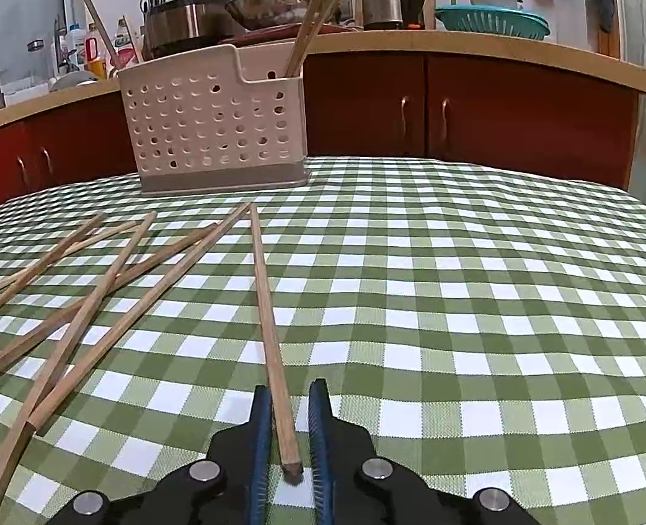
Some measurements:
[INFO] point (602, 237) depth estimate: 0.256 m
[INFO] point (385, 360) observed depth: 0.144 m
[INFO] point (478, 315) z-depth: 0.169 m
[INFO] Distance (point (22, 416), point (602, 237)): 0.392 m
[INFO] front-most of point (95, 424), point (79, 297): point (95, 424)
[INFO] camera depth of point (22, 416): 0.105 m
[INFO] spatial distance point (79, 297) to point (478, 315): 0.226 m
[INFO] point (560, 449) camera range: 0.100 m
